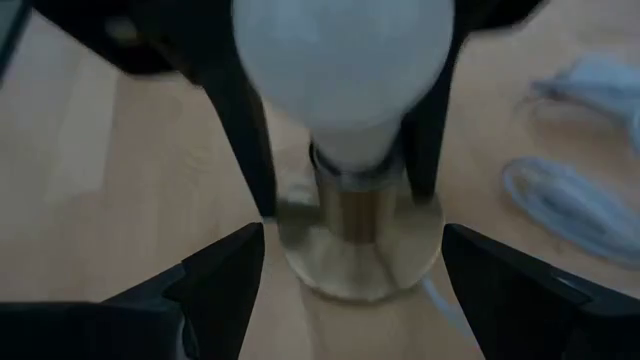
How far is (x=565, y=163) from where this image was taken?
0.208 m

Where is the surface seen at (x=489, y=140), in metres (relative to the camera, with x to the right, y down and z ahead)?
(0.111, -0.030, 0.223)

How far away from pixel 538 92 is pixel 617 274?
134 mm

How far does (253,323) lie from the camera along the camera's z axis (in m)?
0.176

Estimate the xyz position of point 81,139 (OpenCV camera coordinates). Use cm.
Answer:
(-19.6, -3.5, 25.9)

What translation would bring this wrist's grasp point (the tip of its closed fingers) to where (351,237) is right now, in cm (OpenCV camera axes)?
(0.3, 1.1, 7.2)

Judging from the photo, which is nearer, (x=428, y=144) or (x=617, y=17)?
(x=428, y=144)

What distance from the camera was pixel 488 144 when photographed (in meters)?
0.221

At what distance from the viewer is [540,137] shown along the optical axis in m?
0.220

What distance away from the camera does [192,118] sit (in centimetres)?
26.0

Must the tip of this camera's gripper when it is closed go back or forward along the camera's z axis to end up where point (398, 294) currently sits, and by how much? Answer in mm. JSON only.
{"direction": "forward", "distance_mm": 68}

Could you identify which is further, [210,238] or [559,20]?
[559,20]

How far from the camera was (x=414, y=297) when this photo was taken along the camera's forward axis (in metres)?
0.176

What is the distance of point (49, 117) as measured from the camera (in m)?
0.275

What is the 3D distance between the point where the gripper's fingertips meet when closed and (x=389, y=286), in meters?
0.081

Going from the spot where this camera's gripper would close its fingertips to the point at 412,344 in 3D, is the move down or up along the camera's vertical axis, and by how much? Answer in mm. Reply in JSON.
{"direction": "down", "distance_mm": 63}

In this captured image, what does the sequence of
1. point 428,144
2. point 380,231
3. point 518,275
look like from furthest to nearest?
1. point 380,231
2. point 428,144
3. point 518,275

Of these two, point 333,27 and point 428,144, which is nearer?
point 333,27

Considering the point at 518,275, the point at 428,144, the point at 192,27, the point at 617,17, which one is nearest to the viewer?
the point at 518,275

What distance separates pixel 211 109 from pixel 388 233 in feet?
0.563

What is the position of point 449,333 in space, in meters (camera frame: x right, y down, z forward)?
(0.063, 0.076, 0.165)

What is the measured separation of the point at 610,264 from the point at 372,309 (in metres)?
0.130

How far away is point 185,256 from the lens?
0.656ft

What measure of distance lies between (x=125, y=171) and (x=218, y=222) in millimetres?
90

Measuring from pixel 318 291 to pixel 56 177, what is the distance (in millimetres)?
215

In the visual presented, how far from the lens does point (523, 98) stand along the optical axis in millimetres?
238

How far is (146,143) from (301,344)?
18.8 cm
